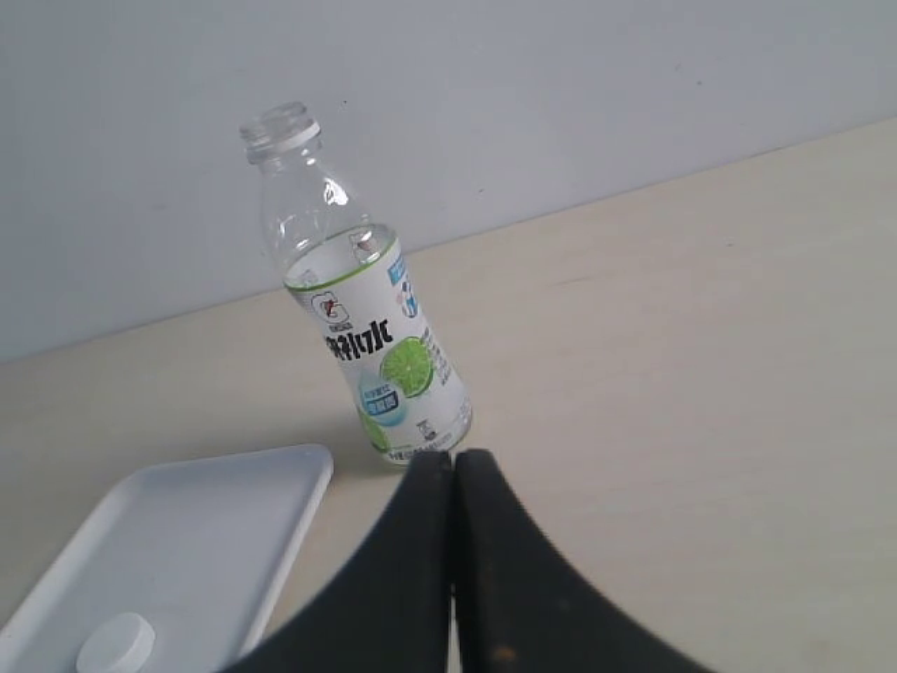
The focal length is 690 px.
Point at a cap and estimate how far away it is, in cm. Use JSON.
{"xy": [115, 644], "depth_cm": 38.9}
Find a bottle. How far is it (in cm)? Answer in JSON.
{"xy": [360, 328], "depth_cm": 39.4}
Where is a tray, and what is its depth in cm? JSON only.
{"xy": [210, 518], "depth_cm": 47.1}
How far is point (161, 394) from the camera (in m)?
0.643
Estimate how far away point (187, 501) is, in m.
0.496
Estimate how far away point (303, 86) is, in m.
0.638
